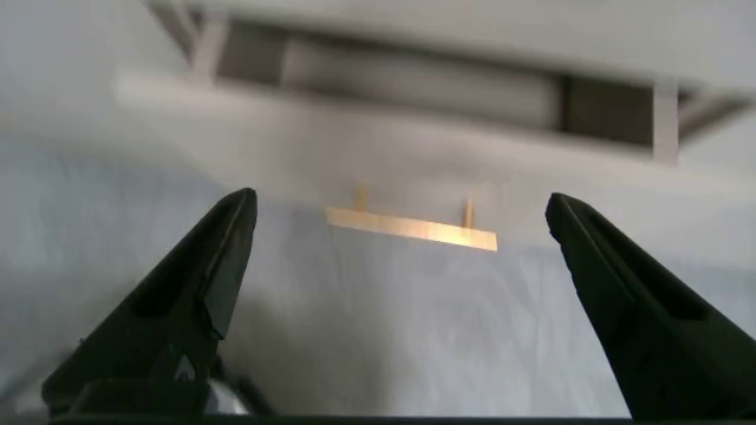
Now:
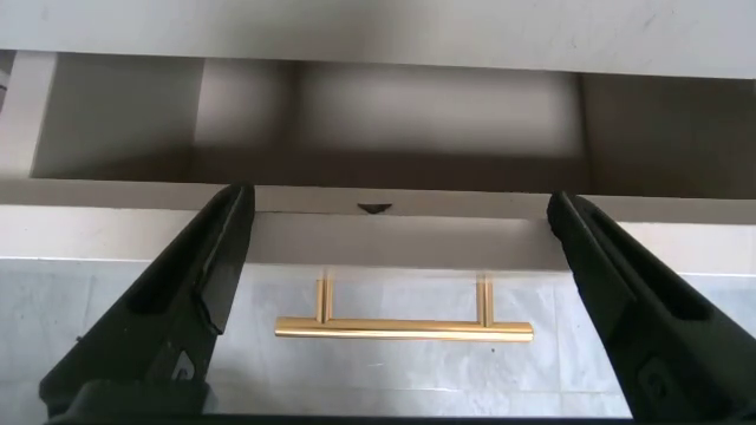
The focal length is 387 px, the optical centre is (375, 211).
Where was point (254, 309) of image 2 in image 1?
[282, 257]
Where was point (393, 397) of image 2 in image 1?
[390, 350]
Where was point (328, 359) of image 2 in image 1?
[339, 308]
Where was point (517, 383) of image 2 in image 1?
[498, 353]
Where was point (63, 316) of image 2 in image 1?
[125, 241]
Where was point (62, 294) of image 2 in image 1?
[127, 223]
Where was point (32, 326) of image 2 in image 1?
[100, 245]
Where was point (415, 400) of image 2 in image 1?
[408, 356]
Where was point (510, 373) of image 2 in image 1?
[493, 343]
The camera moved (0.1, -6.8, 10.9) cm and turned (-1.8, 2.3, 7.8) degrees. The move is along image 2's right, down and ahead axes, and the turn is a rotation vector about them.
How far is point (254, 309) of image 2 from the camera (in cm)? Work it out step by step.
In image 1: (282, 257)
Lens distortion: small
Without the rotation = (282, 257) rotated by (1.8, -2.3, -7.8) degrees = (272, 258)
Disparity in y = 258 - 309 = -51 px
Pixels from centre = 258 - 211 = 47 px
Depth = (focal length * move down - pixels from centre * move ahead) / disparity = (387 * (-6.8) - 47 * 10.9) / (-51) = (-2631.6 - 512.3) / (-51) = -3143.9 / (-51) = 61.6 cm
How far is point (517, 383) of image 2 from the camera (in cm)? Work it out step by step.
In image 1: (498, 353)
Lens distortion: small
Without the rotation = (498, 353) rotated by (1.8, -2.3, -7.8) degrees = (497, 321)
Disparity in y = 321 - 383 = -62 px
Pixels from centre = 321 - 211 = 110 px
Depth = (focal length * move down - pixels from centre * move ahead) / disparity = (387 * (-6.8) - 110 * 10.9) / (-62) = (-2631.6 - 1199) / (-62) = -3830.6 / (-62) = 61.8 cm
